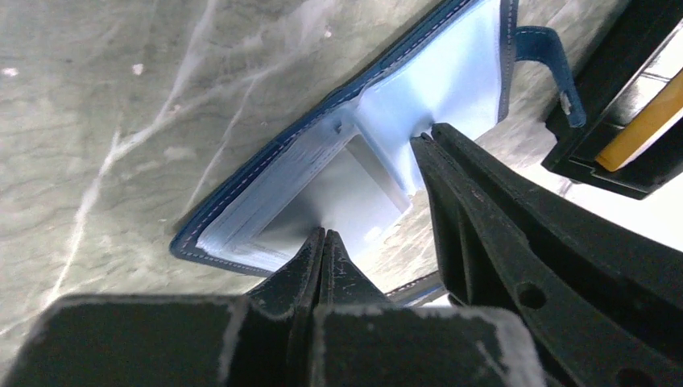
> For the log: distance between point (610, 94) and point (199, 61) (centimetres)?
Approx. 21.4 cm.
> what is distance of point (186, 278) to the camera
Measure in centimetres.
Approx. 15.6 cm.
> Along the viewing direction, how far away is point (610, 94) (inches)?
Approx. 7.5 in.
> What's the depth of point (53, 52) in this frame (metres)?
Approx. 0.071 m.
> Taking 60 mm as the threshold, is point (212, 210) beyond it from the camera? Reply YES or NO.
YES.
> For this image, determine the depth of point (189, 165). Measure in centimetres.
Approx. 11.1 cm.
